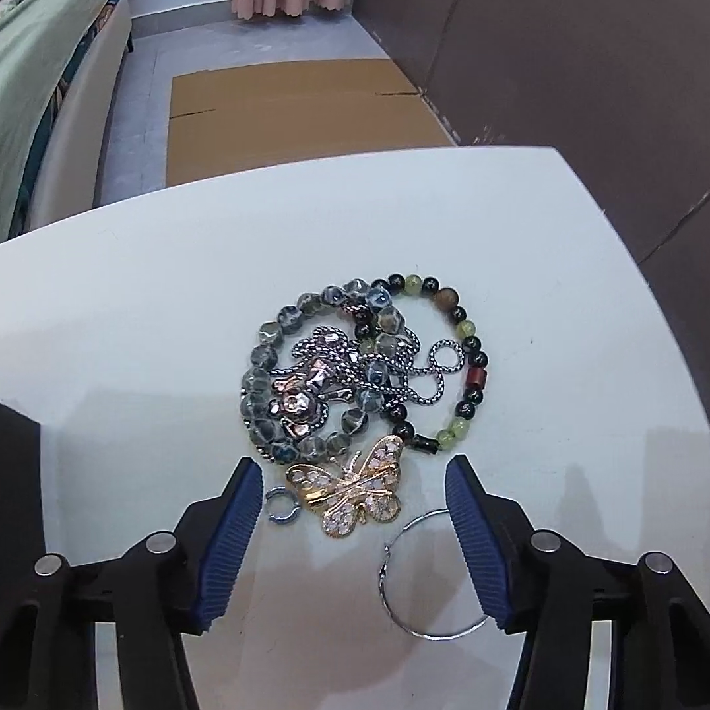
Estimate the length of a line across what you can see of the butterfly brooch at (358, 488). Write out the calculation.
Physical size ≈ 3.7 cm
Edges: (301, 506), (399, 476)
Size in pixels = √((399 − 301)² + (506 − 476)²) = 102 px
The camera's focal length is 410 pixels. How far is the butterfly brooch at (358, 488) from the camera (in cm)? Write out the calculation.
Distance from the camera = focal length × physical size ÷ size in pixels = 410 × 3.7 ÷ 102 = 14.9 cm
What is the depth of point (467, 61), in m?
0.733
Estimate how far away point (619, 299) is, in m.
0.188
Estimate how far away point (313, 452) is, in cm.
14.0
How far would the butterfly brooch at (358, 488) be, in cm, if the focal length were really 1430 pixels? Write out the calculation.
Distance from the camera = focal length × physical size ÷ size in pixels = 1430 × 3.7 ÷ 102 = 51.9 cm
